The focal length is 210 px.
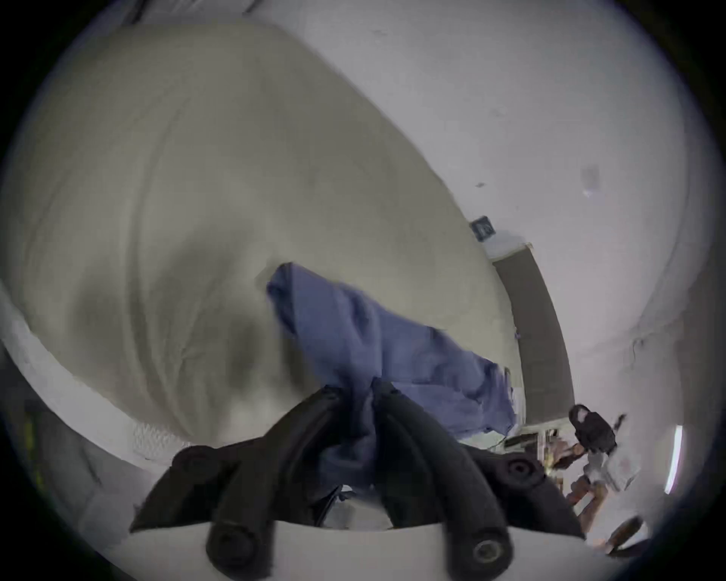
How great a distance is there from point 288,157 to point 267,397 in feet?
0.853

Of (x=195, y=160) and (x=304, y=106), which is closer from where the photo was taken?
(x=195, y=160)

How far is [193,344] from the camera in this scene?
0.109 metres

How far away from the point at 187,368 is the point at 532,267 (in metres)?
1.591

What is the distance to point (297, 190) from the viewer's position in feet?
0.710

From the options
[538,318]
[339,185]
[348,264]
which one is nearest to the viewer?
[348,264]

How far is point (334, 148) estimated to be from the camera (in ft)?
1.006

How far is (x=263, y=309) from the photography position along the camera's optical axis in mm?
153

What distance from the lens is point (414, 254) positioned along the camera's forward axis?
0.370 m

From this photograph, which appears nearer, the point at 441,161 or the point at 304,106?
the point at 304,106

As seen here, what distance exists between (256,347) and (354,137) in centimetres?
45.2

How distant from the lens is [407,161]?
0.629 m

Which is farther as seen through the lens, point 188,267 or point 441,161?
point 441,161

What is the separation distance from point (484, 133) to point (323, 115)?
3.117 ft

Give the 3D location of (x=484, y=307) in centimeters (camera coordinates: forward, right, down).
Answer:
(64.3, 40.4, 5.4)

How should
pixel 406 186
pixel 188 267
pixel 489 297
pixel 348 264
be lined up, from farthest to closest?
pixel 489 297
pixel 406 186
pixel 348 264
pixel 188 267

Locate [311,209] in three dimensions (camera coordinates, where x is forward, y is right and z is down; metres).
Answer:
(0.222, -0.058, -0.091)

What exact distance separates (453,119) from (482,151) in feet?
0.772

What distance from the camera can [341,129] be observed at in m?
0.358

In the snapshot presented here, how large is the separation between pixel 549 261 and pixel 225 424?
210.7 centimetres

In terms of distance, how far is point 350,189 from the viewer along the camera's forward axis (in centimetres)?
29.4

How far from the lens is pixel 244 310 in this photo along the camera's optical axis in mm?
142

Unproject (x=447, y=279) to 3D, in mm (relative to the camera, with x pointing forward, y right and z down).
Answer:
(457, 189, -26)
